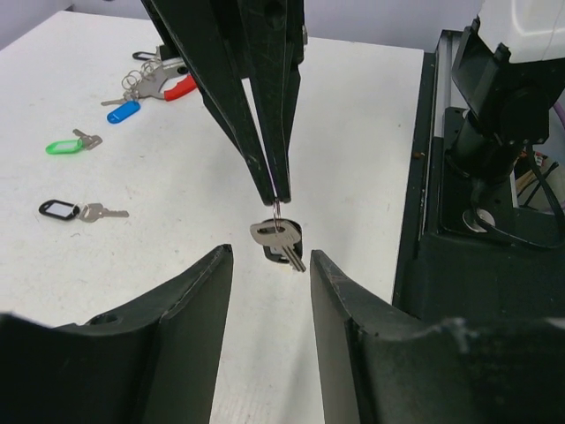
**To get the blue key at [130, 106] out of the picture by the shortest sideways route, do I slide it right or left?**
left

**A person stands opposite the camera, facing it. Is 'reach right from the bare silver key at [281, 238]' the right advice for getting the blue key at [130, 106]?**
yes

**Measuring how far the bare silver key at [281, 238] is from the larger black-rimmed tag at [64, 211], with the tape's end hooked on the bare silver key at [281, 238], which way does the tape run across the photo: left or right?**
left

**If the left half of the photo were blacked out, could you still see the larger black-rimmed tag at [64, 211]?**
no

